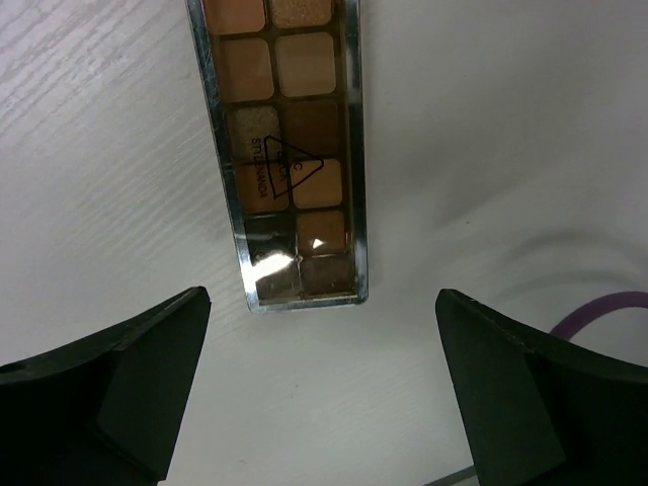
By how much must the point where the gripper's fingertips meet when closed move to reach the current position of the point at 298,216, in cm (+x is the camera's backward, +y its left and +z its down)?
(-0.3, 0.9, -3.0)

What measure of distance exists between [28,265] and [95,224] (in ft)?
0.121

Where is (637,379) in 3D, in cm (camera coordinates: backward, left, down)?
(-6.5, -5.2, 2.3)

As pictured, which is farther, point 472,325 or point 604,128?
point 604,128

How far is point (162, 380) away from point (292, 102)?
0.094m

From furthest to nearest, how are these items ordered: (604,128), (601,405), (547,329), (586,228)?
1. (547,329)
2. (586,228)
3. (604,128)
4. (601,405)

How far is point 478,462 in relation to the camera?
110 millimetres

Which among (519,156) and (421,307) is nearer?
(519,156)

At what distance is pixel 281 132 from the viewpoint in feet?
0.449

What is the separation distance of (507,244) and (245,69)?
0.126 m

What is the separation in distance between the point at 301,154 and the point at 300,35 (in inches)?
1.48

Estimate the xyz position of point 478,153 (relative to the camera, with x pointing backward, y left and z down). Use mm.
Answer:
(-150, -60, -33)

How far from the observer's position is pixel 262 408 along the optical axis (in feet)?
0.693

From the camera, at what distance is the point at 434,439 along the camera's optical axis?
0.233 metres

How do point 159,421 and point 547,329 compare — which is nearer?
point 159,421

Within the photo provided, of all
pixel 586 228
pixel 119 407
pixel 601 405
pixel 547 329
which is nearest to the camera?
pixel 601 405

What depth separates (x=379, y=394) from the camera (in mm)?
211

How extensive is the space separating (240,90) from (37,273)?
0.383ft

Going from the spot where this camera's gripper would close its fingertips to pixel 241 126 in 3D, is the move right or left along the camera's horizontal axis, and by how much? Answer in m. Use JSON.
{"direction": "left", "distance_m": 0.027}

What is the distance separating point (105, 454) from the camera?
0.081 metres

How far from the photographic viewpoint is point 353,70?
0.128 metres

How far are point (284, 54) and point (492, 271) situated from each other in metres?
0.125

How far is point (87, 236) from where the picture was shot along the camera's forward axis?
0.158 meters

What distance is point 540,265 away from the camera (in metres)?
0.177

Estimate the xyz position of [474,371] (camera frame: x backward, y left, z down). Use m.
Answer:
(-0.112, -0.043, 0.037)

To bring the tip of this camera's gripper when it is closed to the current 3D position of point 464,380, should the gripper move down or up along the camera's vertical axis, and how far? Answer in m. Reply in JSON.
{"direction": "down", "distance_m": 0.021}

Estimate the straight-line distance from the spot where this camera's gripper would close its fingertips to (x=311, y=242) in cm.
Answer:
2.2
